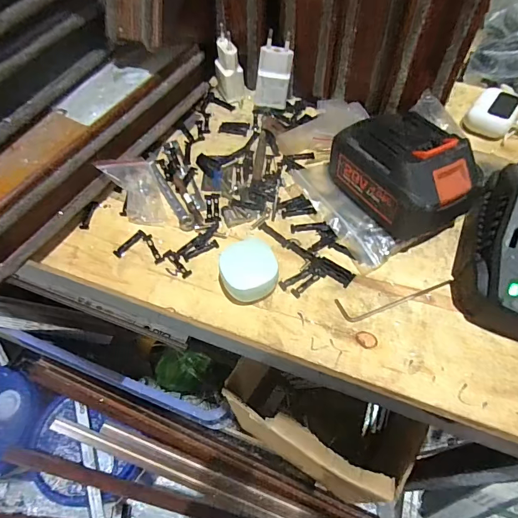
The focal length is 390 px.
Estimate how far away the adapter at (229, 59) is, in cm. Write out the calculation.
Opposite edges: (221, 23), (234, 103)
Actual size ≈ 9.1 cm
Apparent size = √((234 − 221)² + (103 − 23)²) = 81 px
Distance = focal length × actual size / apparent size = 390 × 9.1 / 81 = 43.8 cm
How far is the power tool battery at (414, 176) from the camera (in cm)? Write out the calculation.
Opposite edges: (329, 174), (481, 174)
Actual size ≈ 12.7 cm
Apparent size = 481 − 329 = 152 px
Distance = focal length × actual size / apparent size = 390 × 12.7 / 152 = 32.6 cm
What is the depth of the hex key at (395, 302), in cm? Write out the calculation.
Opposite edges: (334, 302), (453, 281)
Actual size ≈ 9.5 cm
Apparent size = √((453 − 334)² + (302 − 281)²) = 121 px
Distance = focal length × actual size / apparent size = 390 × 9.5 / 121 = 30.6 cm
